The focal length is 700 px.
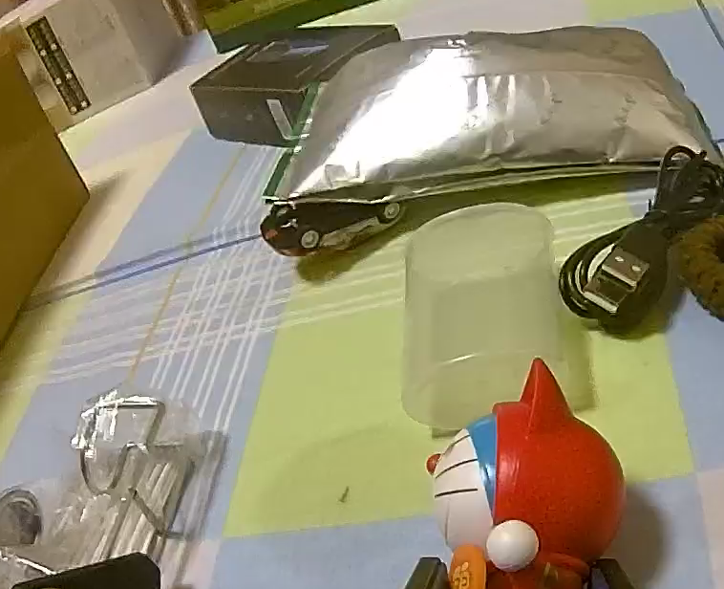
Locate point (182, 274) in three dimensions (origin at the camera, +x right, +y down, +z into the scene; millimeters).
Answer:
(-94, -12, 367)

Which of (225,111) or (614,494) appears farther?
(225,111)

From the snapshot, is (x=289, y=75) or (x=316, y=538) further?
(x=289, y=75)

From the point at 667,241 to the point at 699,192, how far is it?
36mm

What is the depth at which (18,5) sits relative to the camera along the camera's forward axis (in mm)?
1576

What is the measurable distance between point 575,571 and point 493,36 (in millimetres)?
258

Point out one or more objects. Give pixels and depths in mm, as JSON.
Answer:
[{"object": "toy", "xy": [530, 510], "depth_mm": 126}, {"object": "foil pouch", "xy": [492, 108], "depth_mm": 293}]

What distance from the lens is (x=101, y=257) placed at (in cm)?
42.5

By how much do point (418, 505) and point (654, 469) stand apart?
7.0 centimetres

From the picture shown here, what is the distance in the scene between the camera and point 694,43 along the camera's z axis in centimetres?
37.6

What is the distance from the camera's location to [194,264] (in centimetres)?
36.9

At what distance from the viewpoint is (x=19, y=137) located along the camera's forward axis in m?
0.439

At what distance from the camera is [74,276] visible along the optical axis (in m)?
0.424

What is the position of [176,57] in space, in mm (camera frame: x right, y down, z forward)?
(-207, -255, 726)

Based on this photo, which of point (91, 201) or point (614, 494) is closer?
point (614, 494)

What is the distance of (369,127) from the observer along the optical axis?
31.2 centimetres

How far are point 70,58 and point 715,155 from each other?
60.1cm

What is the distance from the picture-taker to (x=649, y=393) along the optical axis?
205 mm
